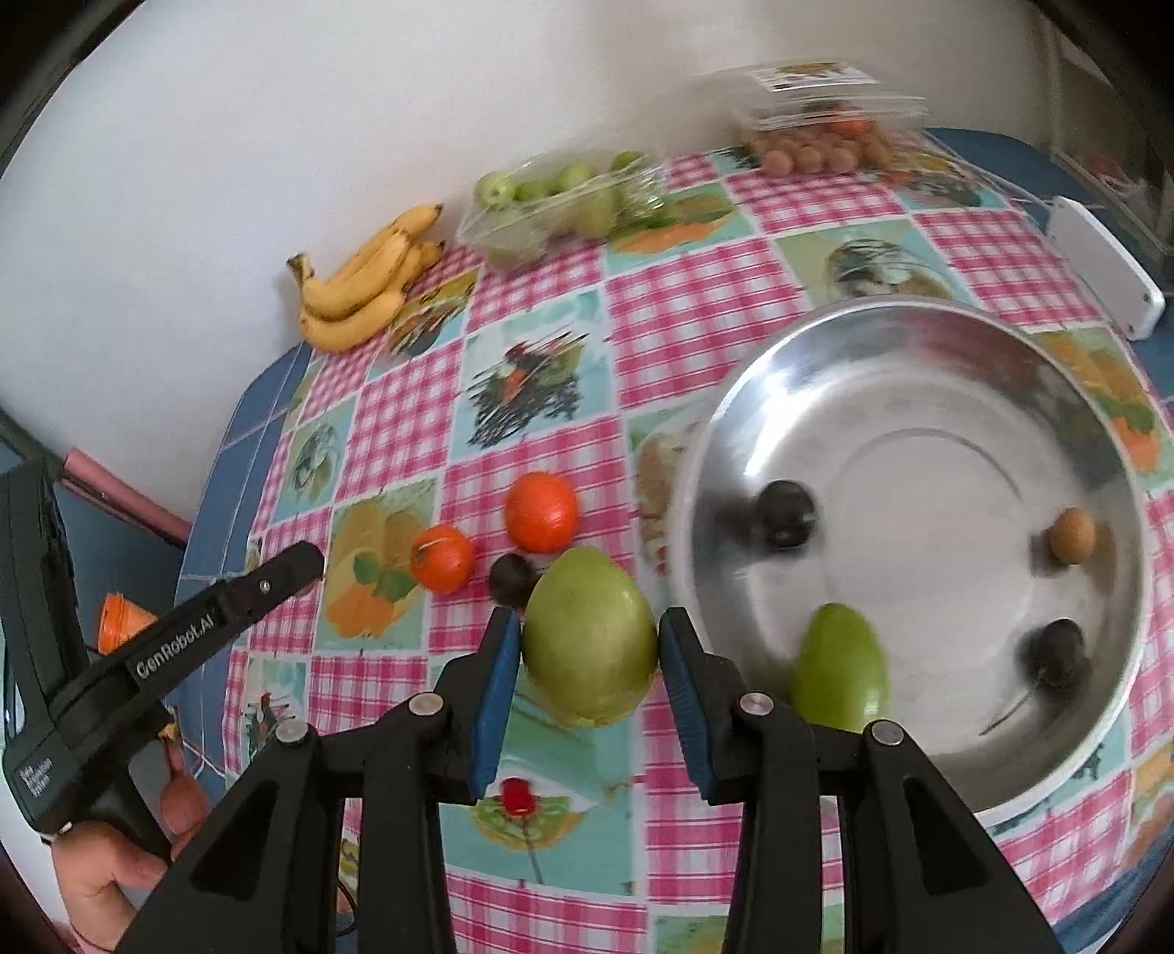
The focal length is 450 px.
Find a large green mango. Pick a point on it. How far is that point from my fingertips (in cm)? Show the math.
Where the fingertips would meet: at (588, 628), depth ≈ 12.9 cm
Large green mango: at (589, 637), depth ≈ 10.9 cm
Ahead = object depth - fingertip depth = 10.9 - 12.9 = -2.0 cm
Right of the fingertips ≈ 0.0 cm
Down from the fingertips ≈ -0.4 cm
Total distance = sqrt(ahead^2 + right^2 + down^2) = sqrt((-2.0)^2 + 0.0^2 + (-0.4)^2) = 2.0 cm
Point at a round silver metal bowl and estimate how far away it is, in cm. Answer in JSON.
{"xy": [954, 346], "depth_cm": 15.8}
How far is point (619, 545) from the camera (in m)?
0.21
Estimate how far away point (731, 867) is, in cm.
13.0
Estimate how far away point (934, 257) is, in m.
0.20
